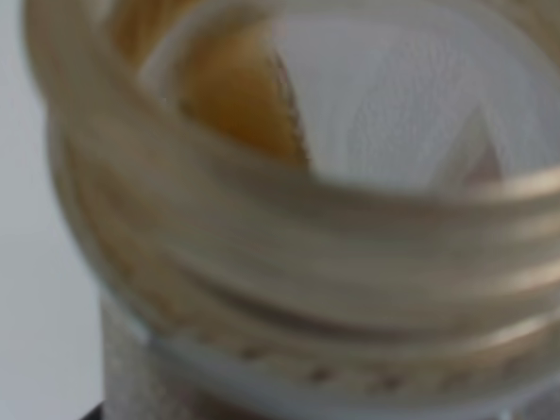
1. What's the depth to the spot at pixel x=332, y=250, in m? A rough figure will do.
0.26
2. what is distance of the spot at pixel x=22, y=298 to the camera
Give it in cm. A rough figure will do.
22
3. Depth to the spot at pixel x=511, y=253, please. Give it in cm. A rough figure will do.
27
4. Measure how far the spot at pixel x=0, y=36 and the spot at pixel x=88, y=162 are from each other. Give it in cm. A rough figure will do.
6
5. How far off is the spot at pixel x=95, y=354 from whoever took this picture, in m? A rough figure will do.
0.26
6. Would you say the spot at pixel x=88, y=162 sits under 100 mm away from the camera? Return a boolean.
false
